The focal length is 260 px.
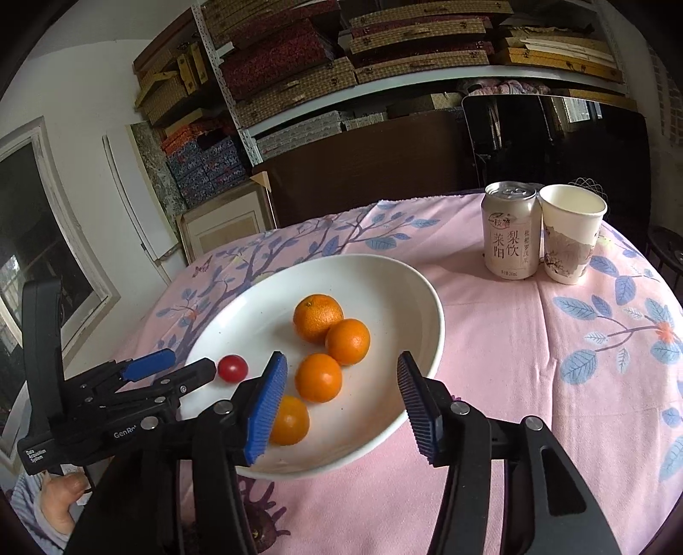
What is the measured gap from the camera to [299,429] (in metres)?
0.155

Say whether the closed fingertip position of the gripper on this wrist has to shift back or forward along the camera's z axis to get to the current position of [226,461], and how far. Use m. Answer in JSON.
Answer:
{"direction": "back", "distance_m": 0.078}

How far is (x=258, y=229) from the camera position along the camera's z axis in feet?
3.745

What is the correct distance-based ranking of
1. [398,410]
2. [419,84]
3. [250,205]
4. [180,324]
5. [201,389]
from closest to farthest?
[398,410] → [201,389] → [180,324] → [419,84] → [250,205]

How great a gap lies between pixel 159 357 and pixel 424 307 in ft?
0.804

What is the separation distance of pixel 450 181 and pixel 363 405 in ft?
3.148

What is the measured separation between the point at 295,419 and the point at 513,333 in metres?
0.182

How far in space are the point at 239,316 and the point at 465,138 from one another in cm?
96.1

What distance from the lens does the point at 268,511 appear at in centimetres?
13.1

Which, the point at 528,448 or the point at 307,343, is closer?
the point at 528,448

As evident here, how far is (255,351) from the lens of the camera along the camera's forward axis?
0.879 ft

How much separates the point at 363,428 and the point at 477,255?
232 millimetres

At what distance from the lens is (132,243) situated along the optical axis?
1.034m

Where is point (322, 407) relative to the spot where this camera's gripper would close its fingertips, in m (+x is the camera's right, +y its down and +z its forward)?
(-0.018, 0.054, 0.061)

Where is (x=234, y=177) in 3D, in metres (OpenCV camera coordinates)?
(-0.561, -0.585, 1.184)

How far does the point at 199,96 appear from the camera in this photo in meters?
0.968

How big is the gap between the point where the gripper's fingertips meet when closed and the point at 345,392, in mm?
81

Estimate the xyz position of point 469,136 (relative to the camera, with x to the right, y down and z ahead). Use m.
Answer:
(0.468, -0.574, 0.775)

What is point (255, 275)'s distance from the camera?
0.420 metres

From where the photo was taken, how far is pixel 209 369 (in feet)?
0.570

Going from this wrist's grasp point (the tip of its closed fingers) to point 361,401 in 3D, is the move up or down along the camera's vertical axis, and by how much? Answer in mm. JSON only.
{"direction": "down", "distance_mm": 46}

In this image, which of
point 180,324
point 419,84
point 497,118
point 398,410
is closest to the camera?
point 398,410

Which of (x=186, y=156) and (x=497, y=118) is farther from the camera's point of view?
(x=186, y=156)

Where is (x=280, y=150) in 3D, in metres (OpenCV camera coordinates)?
(-0.282, -0.630, 1.037)

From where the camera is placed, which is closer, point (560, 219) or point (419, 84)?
point (560, 219)

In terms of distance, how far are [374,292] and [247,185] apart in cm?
103.3

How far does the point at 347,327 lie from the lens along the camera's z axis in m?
0.205
